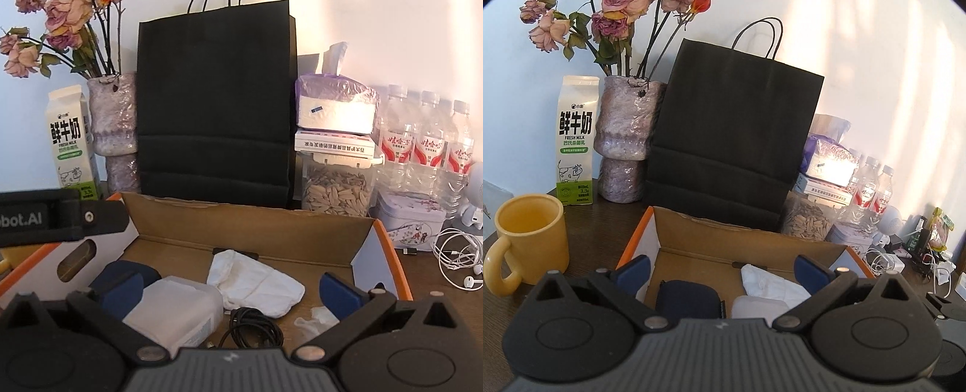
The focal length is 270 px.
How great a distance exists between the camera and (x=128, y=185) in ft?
1.60

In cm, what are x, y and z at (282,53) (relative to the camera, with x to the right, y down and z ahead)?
(5.3, -18.2, 31.2)

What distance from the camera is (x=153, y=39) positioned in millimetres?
366

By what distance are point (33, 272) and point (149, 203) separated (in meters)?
0.18

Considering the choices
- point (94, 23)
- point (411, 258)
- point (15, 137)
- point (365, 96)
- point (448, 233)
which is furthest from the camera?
point (15, 137)

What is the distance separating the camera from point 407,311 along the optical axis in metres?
0.07

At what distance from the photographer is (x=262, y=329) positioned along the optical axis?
212mm

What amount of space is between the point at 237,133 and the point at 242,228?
140 mm

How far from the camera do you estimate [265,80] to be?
336mm

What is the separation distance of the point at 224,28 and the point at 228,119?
13.6 cm

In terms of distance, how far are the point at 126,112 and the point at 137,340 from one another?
17.63 inches

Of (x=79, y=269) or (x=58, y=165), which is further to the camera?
(x=58, y=165)

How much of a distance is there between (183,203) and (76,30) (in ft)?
1.08

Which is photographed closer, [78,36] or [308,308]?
[308,308]

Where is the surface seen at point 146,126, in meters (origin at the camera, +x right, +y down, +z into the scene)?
(-0.156, -0.117, 0.424)

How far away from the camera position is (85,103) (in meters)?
0.42

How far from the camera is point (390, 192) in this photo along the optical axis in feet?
1.24

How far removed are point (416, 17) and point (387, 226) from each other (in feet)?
1.20

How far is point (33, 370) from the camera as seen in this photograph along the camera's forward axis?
0.04 m

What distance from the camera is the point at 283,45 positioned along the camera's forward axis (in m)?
0.31

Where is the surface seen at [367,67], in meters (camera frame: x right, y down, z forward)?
(0.214, -0.218, 0.386)

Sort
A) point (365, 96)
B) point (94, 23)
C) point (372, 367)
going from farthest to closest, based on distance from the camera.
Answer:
point (94, 23)
point (365, 96)
point (372, 367)
